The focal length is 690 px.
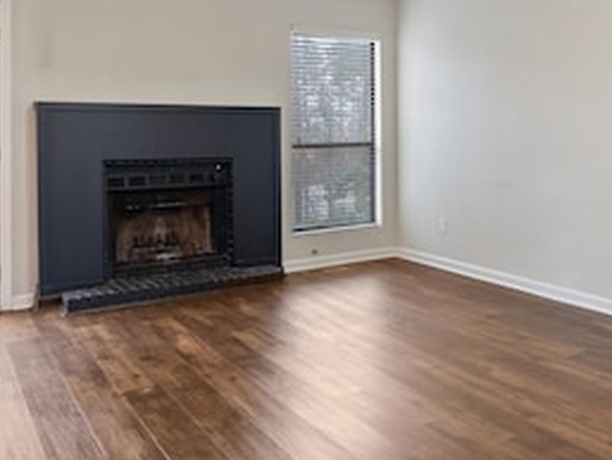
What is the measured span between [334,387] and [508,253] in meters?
2.34

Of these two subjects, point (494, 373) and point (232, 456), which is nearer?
point (232, 456)

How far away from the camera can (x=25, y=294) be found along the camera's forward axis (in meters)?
5.31

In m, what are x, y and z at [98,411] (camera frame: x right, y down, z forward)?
(-0.88, 0.78, 3.40)

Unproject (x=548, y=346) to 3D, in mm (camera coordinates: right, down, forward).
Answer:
(1401, 664, 3857)

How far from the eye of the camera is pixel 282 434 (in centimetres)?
301

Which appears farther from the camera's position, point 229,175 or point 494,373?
point 229,175

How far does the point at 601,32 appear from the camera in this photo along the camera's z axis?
166 inches

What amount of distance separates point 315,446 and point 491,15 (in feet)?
12.0

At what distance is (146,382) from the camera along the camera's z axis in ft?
12.2

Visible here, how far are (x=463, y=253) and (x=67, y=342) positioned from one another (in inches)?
119

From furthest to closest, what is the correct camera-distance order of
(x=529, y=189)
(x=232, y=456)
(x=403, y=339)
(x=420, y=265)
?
1. (x=420, y=265)
2. (x=529, y=189)
3. (x=403, y=339)
4. (x=232, y=456)

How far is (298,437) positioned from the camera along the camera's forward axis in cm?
298

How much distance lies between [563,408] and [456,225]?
2886mm

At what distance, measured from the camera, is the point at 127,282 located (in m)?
5.51

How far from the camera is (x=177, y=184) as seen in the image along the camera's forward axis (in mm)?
5648

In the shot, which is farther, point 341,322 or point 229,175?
point 229,175

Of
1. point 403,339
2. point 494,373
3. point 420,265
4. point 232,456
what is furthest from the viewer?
point 420,265

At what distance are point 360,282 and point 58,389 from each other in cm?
255

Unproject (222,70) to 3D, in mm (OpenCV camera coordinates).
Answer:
(-657, -1335, 5738)

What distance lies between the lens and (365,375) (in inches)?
142

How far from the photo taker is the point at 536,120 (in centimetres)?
480

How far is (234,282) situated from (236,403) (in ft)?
7.96
